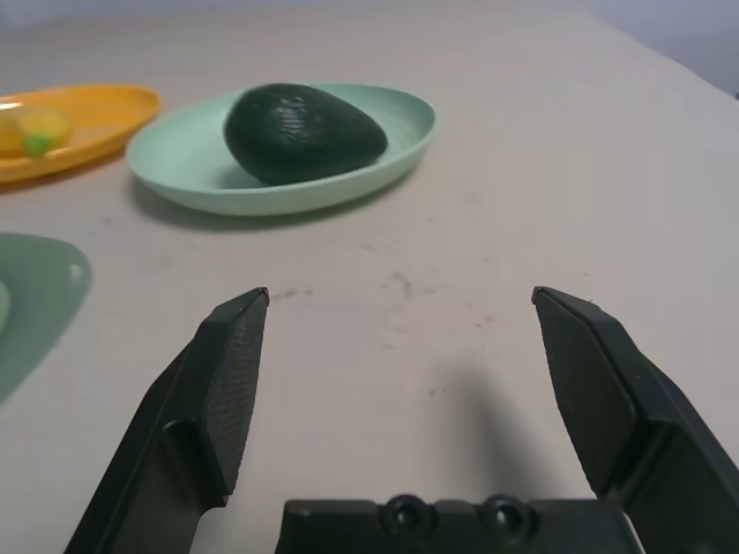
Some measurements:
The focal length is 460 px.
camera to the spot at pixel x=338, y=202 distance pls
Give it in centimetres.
approx. 22.5 cm
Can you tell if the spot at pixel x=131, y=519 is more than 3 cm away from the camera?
yep
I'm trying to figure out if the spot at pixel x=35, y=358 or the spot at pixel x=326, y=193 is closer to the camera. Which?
the spot at pixel x=35, y=358
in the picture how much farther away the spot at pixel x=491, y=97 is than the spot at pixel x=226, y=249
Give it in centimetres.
approx. 14.0 cm
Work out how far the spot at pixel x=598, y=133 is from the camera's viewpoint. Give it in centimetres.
approx. 28.5 cm
